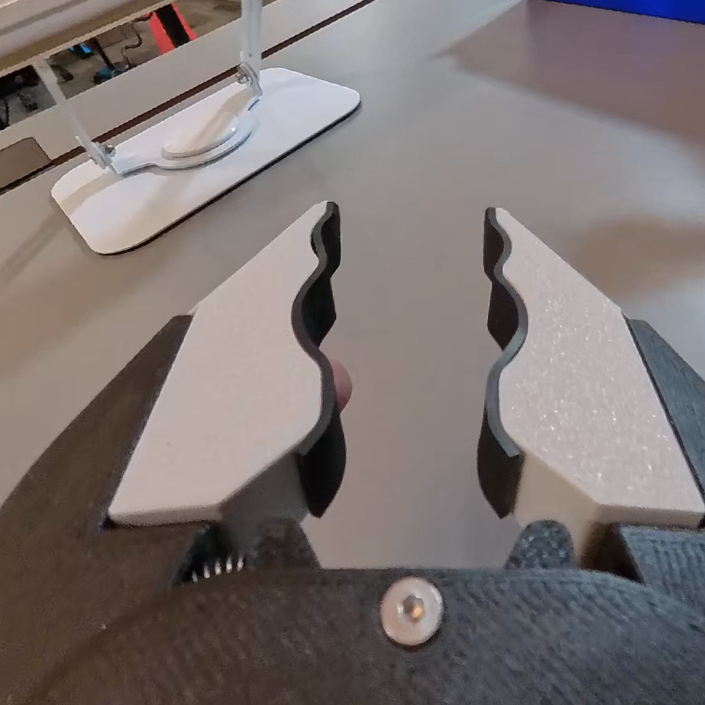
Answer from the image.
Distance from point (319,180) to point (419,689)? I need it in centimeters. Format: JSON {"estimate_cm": 31.9}
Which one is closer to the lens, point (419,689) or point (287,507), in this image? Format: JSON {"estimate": "point (419,689)"}
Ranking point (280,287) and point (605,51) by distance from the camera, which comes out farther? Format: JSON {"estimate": "point (605,51)"}
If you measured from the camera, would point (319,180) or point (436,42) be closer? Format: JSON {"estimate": "point (319,180)"}
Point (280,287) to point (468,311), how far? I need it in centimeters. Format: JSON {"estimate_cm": 14.4}
